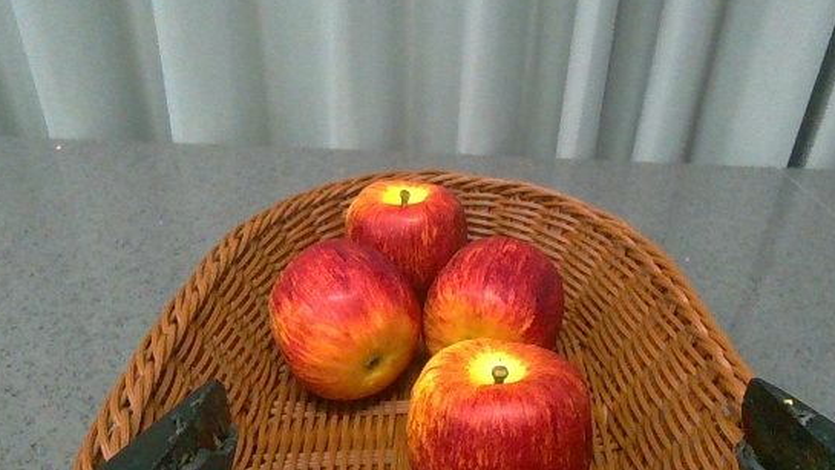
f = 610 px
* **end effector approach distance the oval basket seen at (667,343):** 14 cm.
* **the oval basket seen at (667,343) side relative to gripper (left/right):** Right.
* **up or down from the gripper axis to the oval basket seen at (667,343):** Down.
